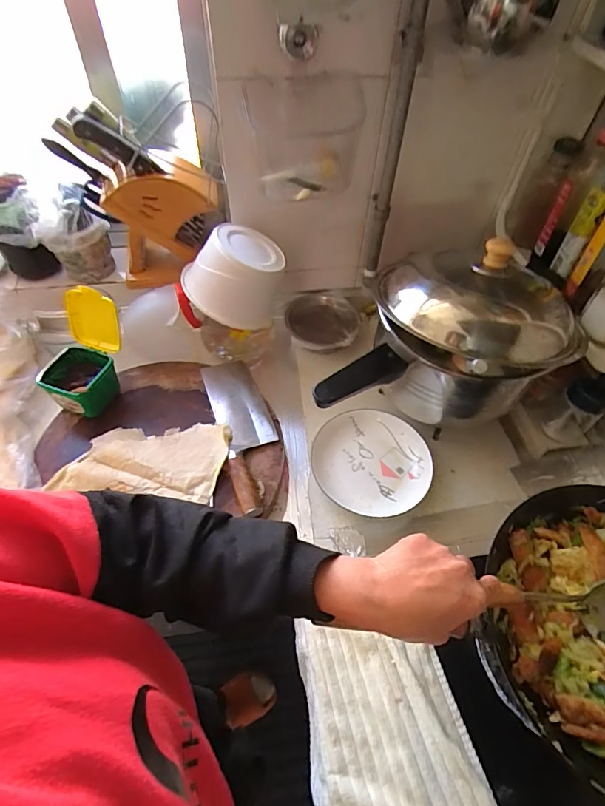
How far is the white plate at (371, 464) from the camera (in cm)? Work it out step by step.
Opposite edges: (310, 464), (433, 464)
Physical size ≈ 20.8 cm
Apparent size = 433 − 310 = 123 px
Focal length ≈ 430 px
Distance = focal length × physical size ÷ apparent size = 430 × 20.8 ÷ 123 = 72.7 cm
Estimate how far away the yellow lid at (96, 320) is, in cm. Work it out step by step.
Opposite edges: (92, 288), (93, 349)
Physical size ≈ 10.0 cm
Apparent size = √((93 − 92)² + (349 − 288)²) = 61 px
Distance = focal length × physical size ÷ apparent size = 430 × 10.0 ÷ 61 = 70.5 cm
